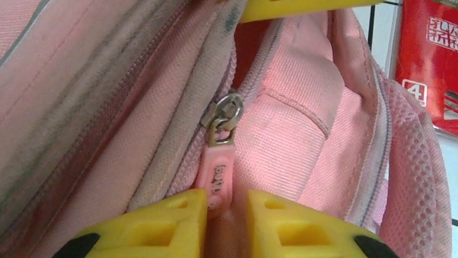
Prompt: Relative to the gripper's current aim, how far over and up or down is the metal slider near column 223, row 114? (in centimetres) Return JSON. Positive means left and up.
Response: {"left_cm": 0.1, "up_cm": 3.0}

